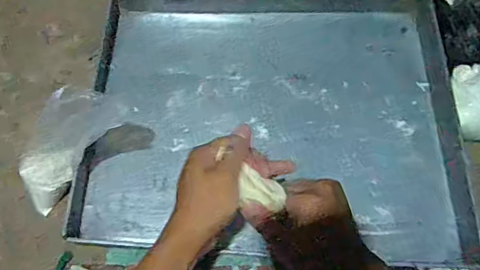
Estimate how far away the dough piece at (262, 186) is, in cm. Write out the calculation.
Edge pixels: (245, 163), (245, 207)
Physical span ~ 4.2 cm
Span in pixels = 207 - 163 = 44 px
Focal length ~ 440 px
Depth = focal length * physical span / span in pixels = 440 * 4.2 / 44 = 42.0 cm
